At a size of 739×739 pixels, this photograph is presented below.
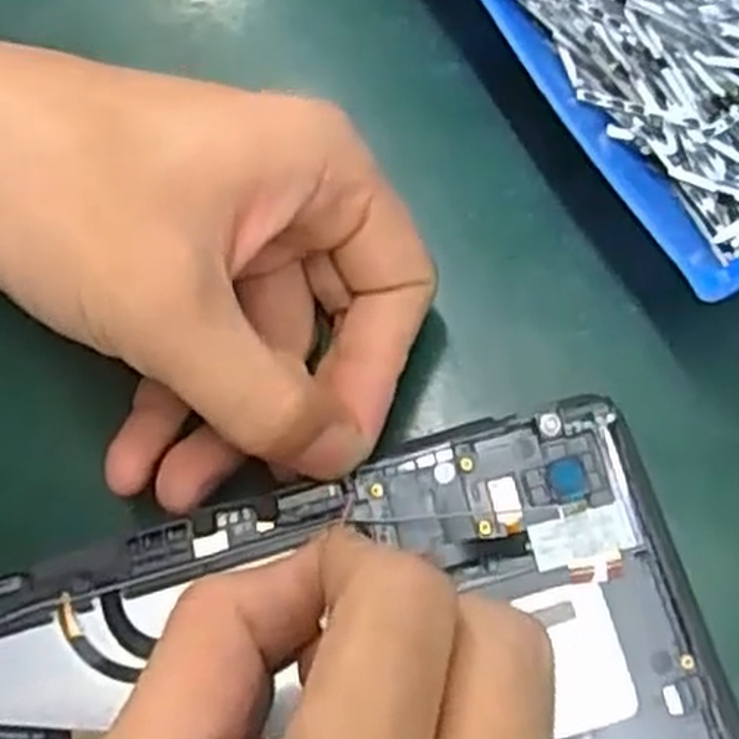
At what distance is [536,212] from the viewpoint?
0.278m

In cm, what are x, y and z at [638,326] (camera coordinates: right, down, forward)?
(7.3, -1.2, 26.5)

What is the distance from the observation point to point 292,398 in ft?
0.678

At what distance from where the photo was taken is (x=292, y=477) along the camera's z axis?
0.236 metres

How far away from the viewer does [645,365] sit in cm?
26.2

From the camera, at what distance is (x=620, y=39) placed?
267 millimetres

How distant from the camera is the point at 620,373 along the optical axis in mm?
262

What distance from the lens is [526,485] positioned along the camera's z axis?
23.1 cm

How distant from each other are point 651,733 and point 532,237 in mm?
128

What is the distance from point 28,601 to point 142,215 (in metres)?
0.093

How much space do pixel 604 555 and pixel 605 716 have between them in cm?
3.2

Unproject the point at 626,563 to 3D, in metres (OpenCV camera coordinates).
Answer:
(0.057, 0.042, 0.224)

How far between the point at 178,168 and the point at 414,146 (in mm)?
104

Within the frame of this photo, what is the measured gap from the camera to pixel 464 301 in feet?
0.896

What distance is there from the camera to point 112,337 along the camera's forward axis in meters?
0.201

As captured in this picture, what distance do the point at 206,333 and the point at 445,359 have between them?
0.089 metres

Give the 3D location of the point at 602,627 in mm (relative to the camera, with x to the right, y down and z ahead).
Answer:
(51, 55, 223)

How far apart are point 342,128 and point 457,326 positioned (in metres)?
0.072
